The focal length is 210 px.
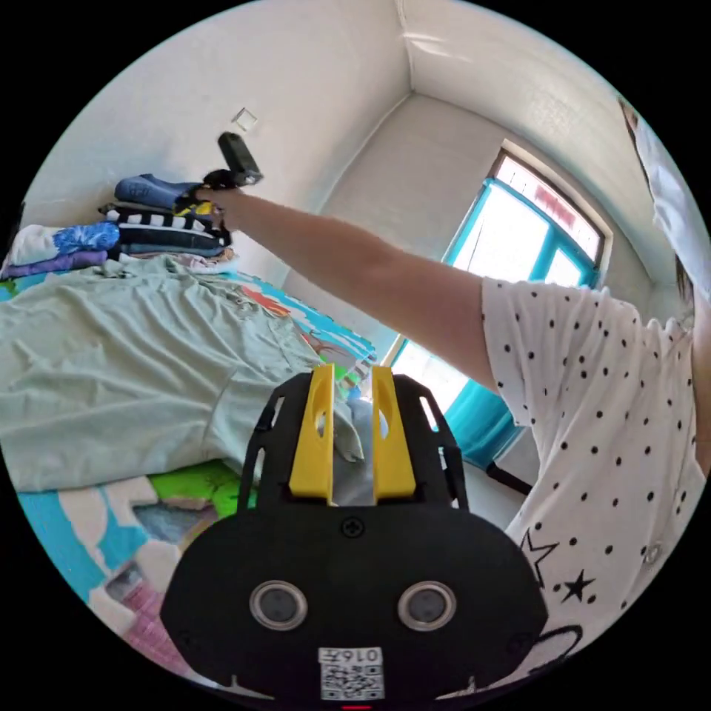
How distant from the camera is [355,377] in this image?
1.887 ft
